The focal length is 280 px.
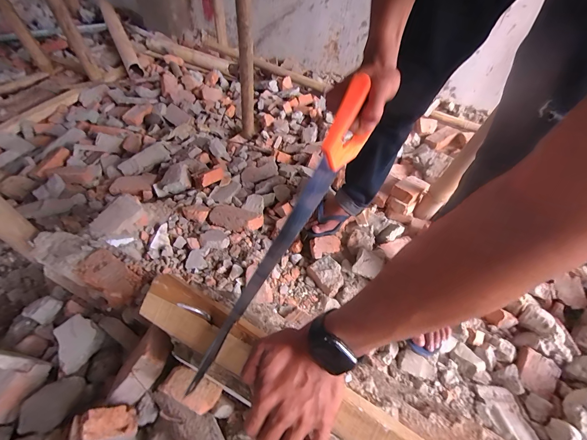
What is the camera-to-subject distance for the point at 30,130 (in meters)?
1.152

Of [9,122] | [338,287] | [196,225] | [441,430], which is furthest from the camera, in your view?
[9,122]

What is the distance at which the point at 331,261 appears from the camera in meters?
0.807

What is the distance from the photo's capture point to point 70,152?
1076mm

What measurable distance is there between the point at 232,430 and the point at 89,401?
0.872 ft

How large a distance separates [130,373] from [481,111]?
1944 millimetres

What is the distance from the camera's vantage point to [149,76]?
1717mm

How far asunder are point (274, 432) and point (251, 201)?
74.0 centimetres

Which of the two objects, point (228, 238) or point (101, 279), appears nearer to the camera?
point (101, 279)

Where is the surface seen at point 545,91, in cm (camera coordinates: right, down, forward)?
(38.2, -19.4, 41.9)

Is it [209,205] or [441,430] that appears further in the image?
[209,205]

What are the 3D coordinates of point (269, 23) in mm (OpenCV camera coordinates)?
(-154, -1276, 1795)

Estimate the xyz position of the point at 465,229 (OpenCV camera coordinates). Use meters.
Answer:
(0.132, 0.008, 0.214)

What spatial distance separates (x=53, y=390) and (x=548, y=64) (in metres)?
0.963

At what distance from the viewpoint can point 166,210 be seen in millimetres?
905

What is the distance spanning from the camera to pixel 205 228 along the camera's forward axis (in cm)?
84.8

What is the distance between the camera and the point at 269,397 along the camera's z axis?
285mm

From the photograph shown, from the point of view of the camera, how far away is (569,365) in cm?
71.8

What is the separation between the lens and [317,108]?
1.480 meters

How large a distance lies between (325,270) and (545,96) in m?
0.572

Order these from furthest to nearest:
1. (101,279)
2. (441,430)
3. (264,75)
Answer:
(264,75)
(101,279)
(441,430)

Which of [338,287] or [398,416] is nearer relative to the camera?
[398,416]

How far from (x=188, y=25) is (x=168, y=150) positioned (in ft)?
4.346
